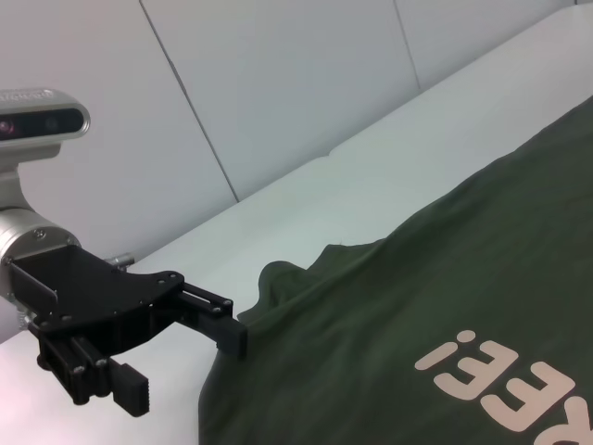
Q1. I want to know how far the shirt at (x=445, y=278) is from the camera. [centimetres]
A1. It's 49.2 centimetres away.

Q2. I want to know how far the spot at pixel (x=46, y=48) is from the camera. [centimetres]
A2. It's 72.6 centimetres away.

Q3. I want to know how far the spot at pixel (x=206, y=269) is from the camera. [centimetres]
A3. It's 71.7 centimetres away.

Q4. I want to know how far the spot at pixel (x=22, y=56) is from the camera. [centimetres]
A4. It's 71.5 centimetres away.

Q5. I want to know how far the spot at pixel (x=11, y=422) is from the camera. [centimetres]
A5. It's 57.0 centimetres away.

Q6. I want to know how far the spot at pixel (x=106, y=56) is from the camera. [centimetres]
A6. It's 76.2 centimetres away.

